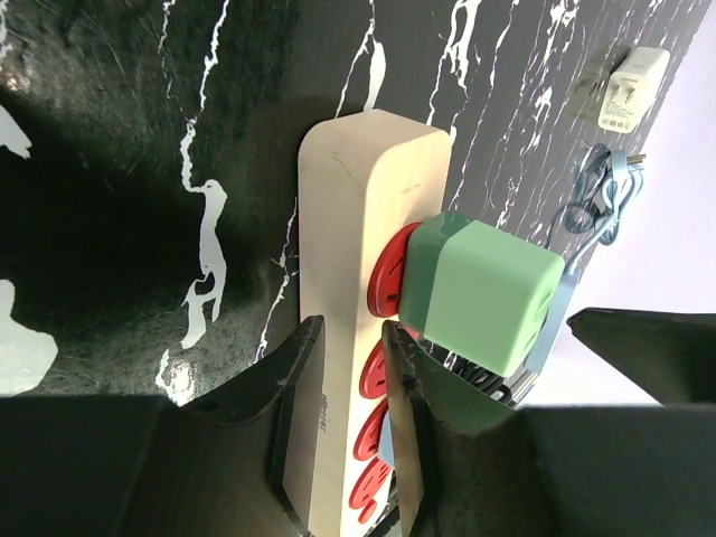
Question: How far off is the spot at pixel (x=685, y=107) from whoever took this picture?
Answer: 0.71 m

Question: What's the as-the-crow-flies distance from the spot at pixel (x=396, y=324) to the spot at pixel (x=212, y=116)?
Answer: 0.08 m

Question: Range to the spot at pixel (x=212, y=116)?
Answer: 0.11 m

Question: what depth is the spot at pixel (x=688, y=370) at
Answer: 0.17 m

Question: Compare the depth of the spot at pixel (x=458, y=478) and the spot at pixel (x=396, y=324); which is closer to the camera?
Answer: The spot at pixel (x=458, y=478)

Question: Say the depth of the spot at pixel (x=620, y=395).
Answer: 0.86 m

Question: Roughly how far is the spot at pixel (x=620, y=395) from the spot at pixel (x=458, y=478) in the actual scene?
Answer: 0.98 m

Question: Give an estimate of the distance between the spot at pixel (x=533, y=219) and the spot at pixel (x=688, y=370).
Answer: 0.22 m

